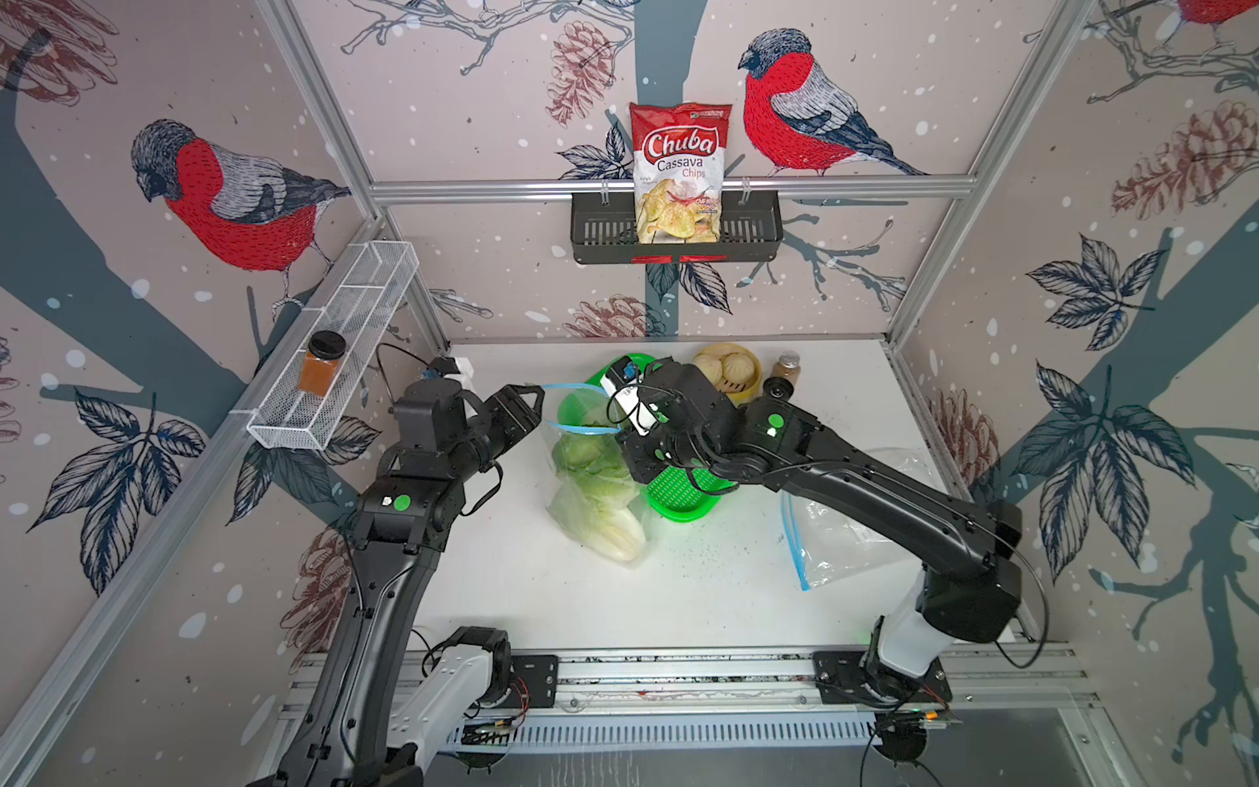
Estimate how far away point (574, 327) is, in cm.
126.1
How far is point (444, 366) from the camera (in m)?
0.61
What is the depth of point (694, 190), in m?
0.87
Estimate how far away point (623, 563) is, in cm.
83.9
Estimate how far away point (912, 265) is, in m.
1.14
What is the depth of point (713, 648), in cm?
78.5
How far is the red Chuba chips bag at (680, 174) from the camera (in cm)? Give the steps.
True size ≈ 24.6 cm
Edge pixels: (680, 103), (680, 244)
Size in pixels = 244 - 103 = 141 px
Focal length ≈ 480 px
Distance = focal length × true size / size in pixels = 480 × 24.6 / 141 = 83.7 cm
